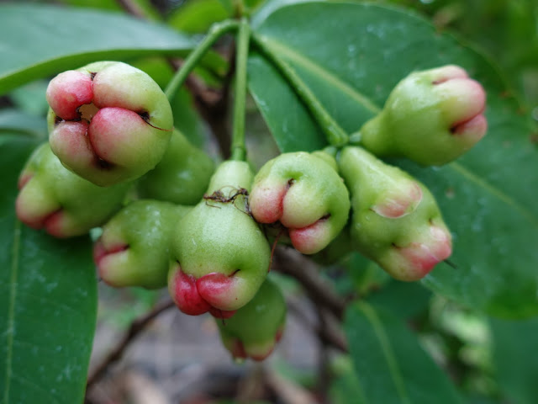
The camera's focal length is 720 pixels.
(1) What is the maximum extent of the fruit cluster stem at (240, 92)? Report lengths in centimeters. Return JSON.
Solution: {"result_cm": 4.5}
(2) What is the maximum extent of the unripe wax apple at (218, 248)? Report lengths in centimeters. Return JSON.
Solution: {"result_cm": 4.2}
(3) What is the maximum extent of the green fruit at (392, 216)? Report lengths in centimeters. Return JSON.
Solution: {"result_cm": 4.2}
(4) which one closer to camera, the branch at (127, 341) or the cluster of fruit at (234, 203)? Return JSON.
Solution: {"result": "cluster of fruit"}
